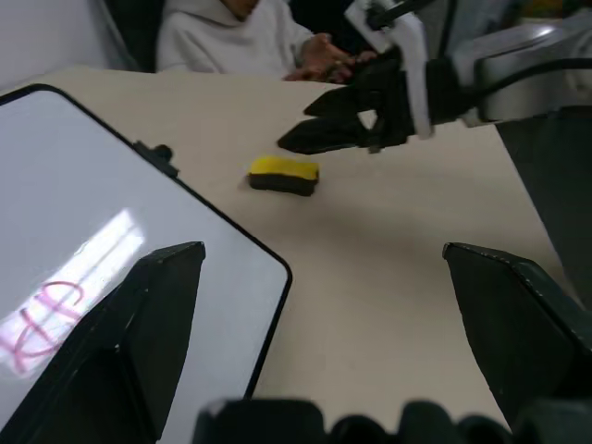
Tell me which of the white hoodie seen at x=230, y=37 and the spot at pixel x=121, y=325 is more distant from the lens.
The white hoodie seen at x=230, y=37.
